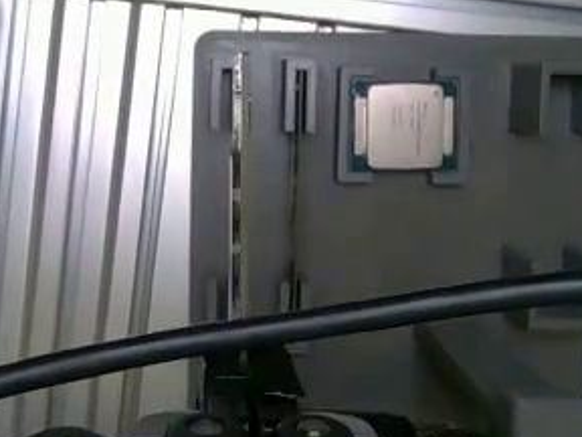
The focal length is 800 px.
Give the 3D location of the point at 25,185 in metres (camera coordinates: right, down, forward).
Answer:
(-0.140, -0.017, 0.406)

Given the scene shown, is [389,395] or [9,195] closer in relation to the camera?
[9,195]

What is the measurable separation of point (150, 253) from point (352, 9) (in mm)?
166

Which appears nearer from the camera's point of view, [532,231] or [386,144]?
[386,144]

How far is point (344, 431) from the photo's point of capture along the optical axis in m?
0.119

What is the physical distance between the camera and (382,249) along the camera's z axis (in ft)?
1.395

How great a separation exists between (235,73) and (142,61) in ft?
0.173

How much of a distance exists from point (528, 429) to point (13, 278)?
26.0cm

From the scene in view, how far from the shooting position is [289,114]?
0.389 m

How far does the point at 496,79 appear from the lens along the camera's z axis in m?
0.419

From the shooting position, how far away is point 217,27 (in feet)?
1.333

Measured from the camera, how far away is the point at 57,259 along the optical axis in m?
0.415

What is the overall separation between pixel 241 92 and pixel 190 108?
0.033 meters

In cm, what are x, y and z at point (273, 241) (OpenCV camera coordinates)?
(-1.0, 1.2, 41.8)

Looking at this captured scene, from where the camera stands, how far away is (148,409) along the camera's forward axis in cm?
43.2

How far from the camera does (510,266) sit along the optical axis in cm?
42.7

